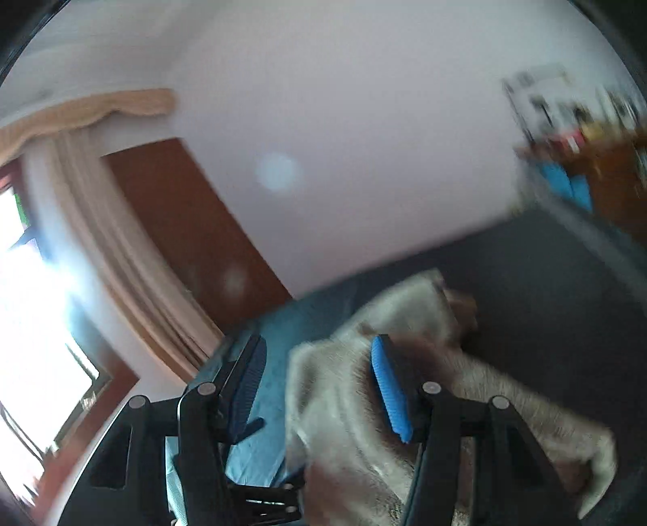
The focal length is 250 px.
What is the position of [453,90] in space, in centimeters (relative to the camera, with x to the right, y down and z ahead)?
(75.6, -105.8, 95.4)

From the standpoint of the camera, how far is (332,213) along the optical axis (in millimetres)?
1718

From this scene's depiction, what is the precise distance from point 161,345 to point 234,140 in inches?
59.85

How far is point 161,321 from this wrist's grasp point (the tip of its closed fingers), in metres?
1.299

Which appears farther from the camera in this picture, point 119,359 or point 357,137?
point 357,137

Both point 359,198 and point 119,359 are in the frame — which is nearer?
point 119,359

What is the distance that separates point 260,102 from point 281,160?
1.544ft

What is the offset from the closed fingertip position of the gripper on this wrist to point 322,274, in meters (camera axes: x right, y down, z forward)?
(0.026, -0.065, 1.910)

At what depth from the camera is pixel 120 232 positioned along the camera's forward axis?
106.5 centimetres

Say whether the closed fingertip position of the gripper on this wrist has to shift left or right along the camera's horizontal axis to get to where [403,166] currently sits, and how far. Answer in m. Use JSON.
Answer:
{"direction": "right", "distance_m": 0.510}

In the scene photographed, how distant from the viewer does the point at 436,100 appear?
1.040 m

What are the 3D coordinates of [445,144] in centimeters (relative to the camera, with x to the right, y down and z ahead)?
(73.2, -77.8, 117.6)

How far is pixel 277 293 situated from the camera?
6.869 ft

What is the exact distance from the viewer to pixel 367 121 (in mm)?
1271

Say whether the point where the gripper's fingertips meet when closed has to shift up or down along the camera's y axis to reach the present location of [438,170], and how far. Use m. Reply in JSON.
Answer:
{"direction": "up", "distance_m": 0.683}

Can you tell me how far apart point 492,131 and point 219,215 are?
2.036 m

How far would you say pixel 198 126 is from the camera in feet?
5.409

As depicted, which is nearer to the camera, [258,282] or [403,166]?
[403,166]

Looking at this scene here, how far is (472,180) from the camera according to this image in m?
1.223

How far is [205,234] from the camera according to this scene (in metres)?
1.738

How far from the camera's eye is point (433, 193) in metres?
1.370

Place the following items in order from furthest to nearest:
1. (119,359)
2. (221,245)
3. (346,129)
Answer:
(221,245) > (346,129) > (119,359)

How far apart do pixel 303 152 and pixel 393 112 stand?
654 mm

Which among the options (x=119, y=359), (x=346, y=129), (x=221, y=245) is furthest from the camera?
(x=221, y=245)

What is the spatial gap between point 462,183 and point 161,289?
1.827 metres

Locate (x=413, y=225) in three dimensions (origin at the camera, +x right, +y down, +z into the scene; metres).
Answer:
(0.611, -0.340, 1.534)

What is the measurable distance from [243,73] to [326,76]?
2.132 ft
